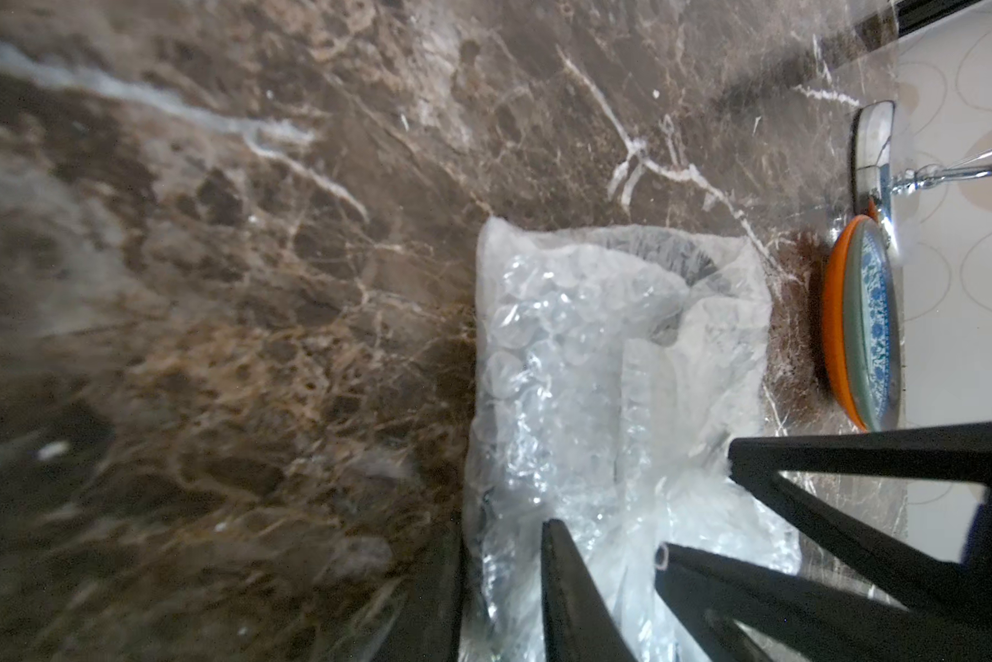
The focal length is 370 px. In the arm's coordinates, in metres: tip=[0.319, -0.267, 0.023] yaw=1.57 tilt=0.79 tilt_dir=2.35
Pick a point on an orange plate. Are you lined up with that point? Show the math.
Orange plate: at (829, 321)
Going straight down, the gripper lands at: (498, 540)
Error right in the image ≈ 0.263 m
Error up in the image ≈ 0.064 m
Image right, in the arm's axes = (cos(yaw), sin(yaw)) = (cos(1.57), sin(1.57)) = (0.001, 1.000)
Image up, in the arm's axes = (-sin(yaw), cos(yaw)) = (-1.000, 0.001)
Move = error right * image right + error up * image up = 0.263 * (0.001, 1.000) + 0.064 * (-1.000, 0.001) = (-0.064, 0.263) m
Target = tip + move = (0.319, -0.267) + (-0.064, 0.263) = (0.255, -0.004) m
Distance to move = sqrt((-0.064)^2 + 0.263^2) = 0.271 m
Lined up (within 0.02 m)? 0.271 >= 0.02, so no
